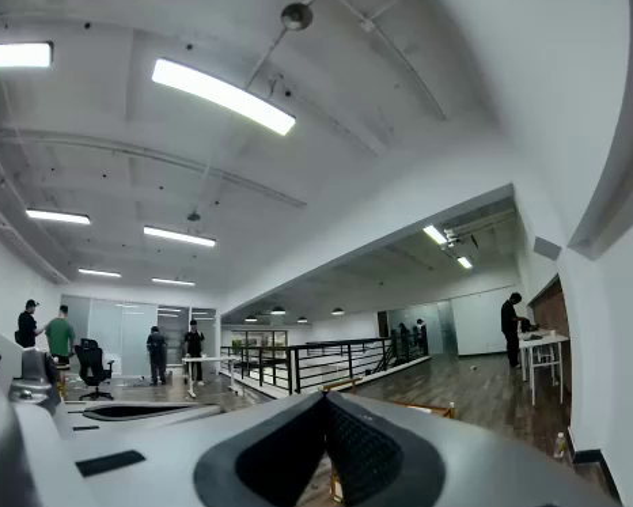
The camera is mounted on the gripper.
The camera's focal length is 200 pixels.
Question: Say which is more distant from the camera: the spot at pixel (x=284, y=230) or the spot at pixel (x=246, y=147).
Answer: The spot at pixel (x=284, y=230).

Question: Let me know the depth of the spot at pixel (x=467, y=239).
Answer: 3.76 metres.

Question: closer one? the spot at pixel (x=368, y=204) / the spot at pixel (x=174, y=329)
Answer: The spot at pixel (x=368, y=204).

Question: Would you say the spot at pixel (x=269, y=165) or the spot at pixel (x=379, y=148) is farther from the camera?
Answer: The spot at pixel (x=269, y=165).

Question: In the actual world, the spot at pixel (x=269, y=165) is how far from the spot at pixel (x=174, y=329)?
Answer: 5.54 metres.

